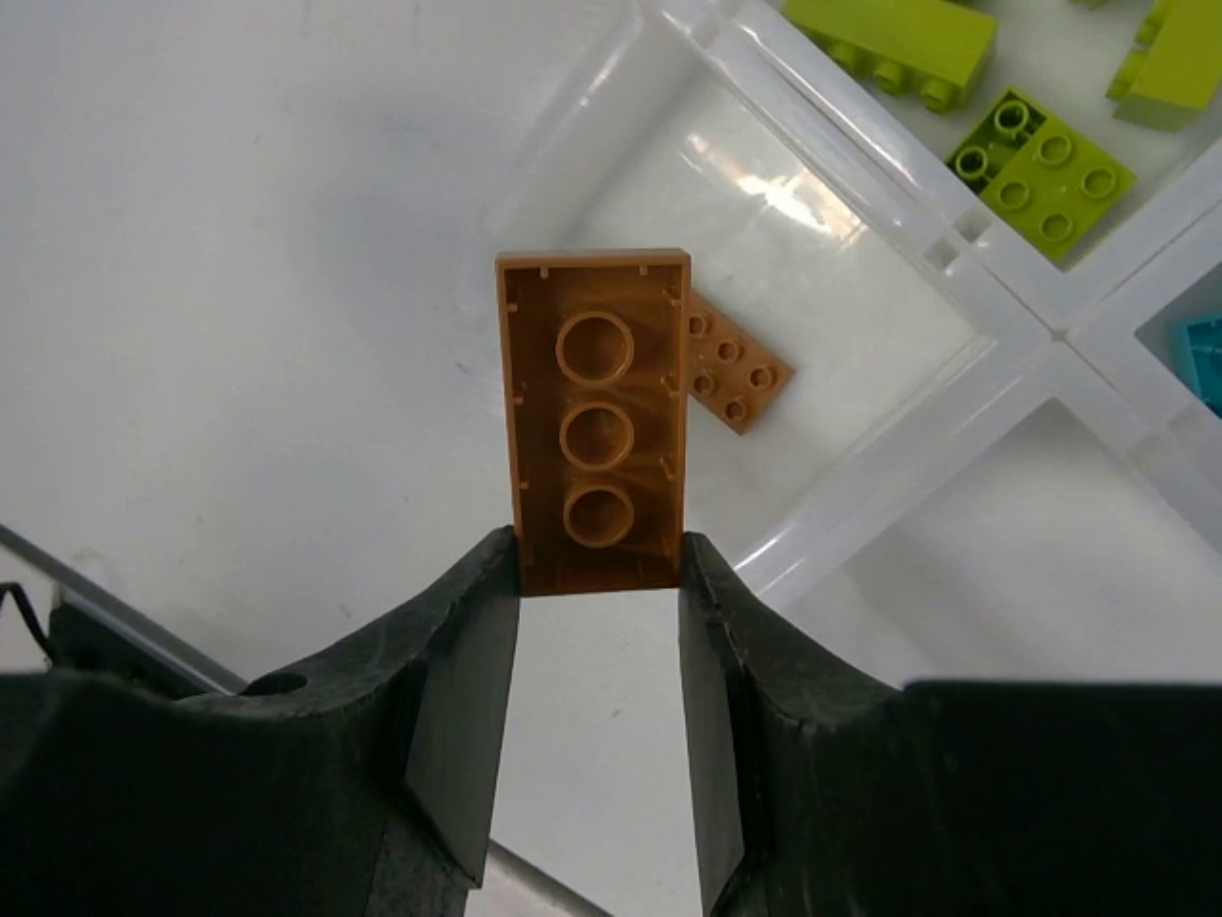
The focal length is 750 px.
Can you tell how far the lego located at <592, 319> is from the camera?
Approximately 12.4 cm.
open gripper how much for the lego located at <592, 319>?
Approximately 3.0 cm.
